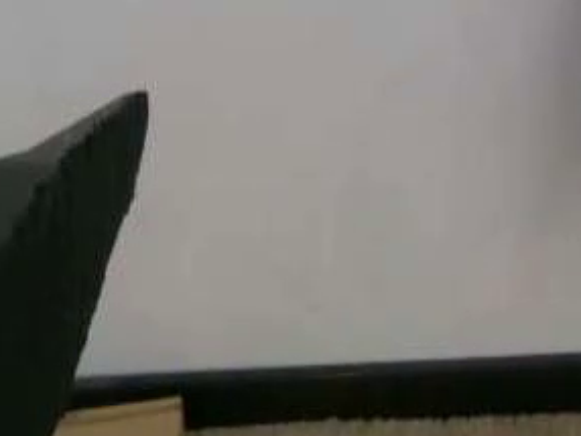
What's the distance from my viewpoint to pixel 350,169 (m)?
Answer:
Around 0.554 metres
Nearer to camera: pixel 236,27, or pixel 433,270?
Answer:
Pixel 236,27
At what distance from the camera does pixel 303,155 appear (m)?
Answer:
Around 0.553 metres
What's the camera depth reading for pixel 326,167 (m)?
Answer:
Around 0.556 metres
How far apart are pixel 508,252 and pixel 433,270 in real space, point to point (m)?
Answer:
Around 0.068 metres
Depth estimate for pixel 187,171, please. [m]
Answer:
Around 0.569 metres
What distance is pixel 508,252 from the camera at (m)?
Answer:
Around 0.575 metres
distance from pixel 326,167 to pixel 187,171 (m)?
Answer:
Around 0.118 metres
